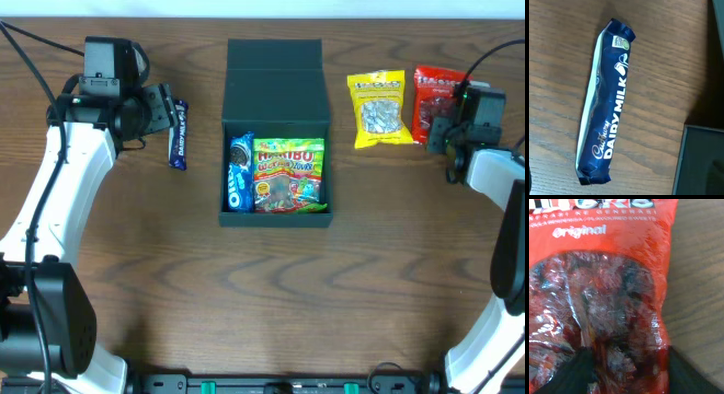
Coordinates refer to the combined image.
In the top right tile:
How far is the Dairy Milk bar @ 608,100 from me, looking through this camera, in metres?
0.22 m
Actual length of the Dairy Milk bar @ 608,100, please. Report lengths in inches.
6 in
